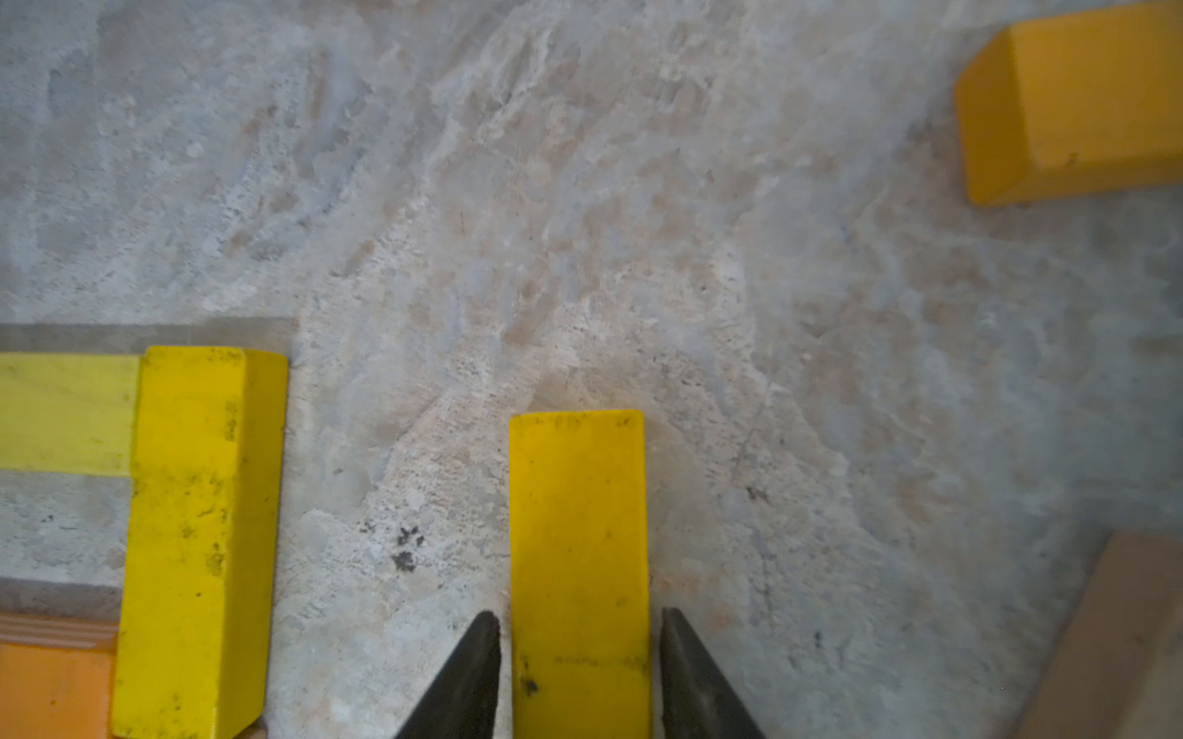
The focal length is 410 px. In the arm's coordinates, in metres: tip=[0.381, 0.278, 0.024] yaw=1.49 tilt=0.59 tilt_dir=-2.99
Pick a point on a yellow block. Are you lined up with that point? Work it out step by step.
Yellow block: pixel (577, 455)
Spot straight below the gripper: (576, 628)
Gap right in the picture: about 0.001 m
Gap up in the picture: about 0.037 m
Picture right, in the arm's axes = (cos(yaw), sin(yaw)) = (cos(1.49), sin(1.49)) = (0.081, 0.997)
Picture up, in the arm's axes = (-sin(yaw), cos(yaw)) = (-0.997, 0.081)
Move = gap right * picture right + gap up * picture up = 0.001 * (0.081, 0.997) + 0.037 * (-0.997, 0.081) = (-0.037, 0.004) m
New position = tip + move = (0.381, 0.278) + (-0.037, 0.004) = (0.344, 0.282) m
Length of the move = sqrt((-0.037)^2 + 0.004^2) = 0.037 m
Lined up (within 0.02 m)? 0.037 >= 0.02, so no
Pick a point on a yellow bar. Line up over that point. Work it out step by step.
Yellow bar: pixel (195, 624)
Spot straight below the gripper: (576, 628)
Gap right in the picture: about -0.093 m
Gap up in the picture: about -0.003 m
Picture right, in the arm's axes = (cos(yaw), sin(yaw)) = (cos(1.49), sin(1.49)) = (0.081, 0.997)
Picture up, in the arm's axes = (-sin(yaw), cos(yaw)) = (-0.997, 0.081)
Move = gap right * picture right + gap up * picture up = -0.093 * (0.081, 0.997) + (-0.003) * (-0.997, 0.081) = (-0.005, -0.093) m
New position = tip + move = (0.381, 0.278) + (-0.005, -0.093) = (0.376, 0.185) m
Length of the move = sqrt((-0.005)^2 + (-0.093)^2) = 0.093 m
Lined up before the move (within 0.02 m)? 0.093 >= 0.02, so no
